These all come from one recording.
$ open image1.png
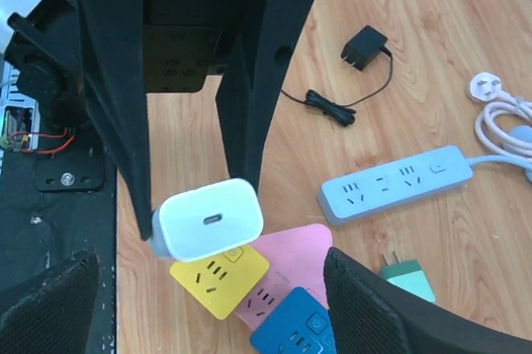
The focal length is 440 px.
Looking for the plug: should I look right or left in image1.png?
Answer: right
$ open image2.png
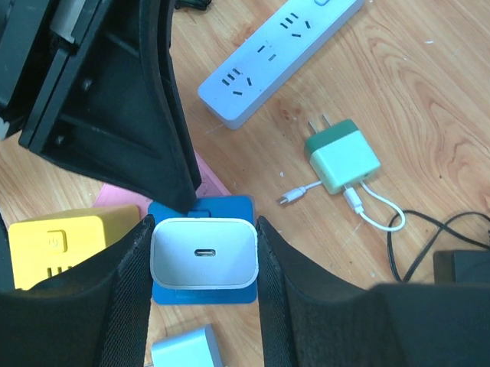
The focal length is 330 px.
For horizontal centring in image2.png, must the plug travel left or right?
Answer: left
